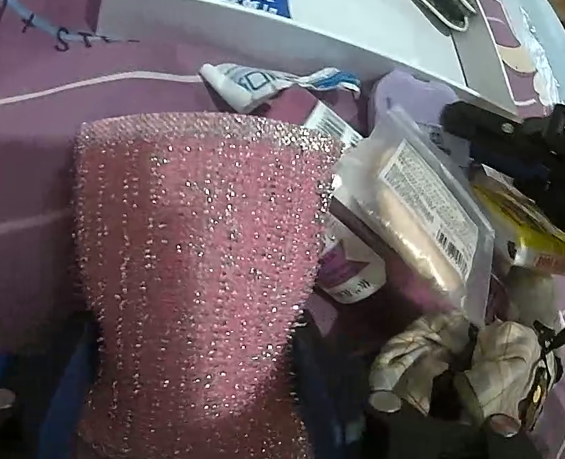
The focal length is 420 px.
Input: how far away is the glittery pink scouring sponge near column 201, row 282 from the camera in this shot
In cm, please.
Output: 9.9 cm
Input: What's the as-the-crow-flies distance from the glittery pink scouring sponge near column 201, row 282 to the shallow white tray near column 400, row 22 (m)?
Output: 0.258 m
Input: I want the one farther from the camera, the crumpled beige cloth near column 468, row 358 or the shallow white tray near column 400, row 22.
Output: The shallow white tray
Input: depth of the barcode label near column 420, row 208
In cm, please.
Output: 14.3 cm
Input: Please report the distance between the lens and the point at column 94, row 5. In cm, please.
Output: 15.6 cm
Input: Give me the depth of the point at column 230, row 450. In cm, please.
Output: 10.3 cm
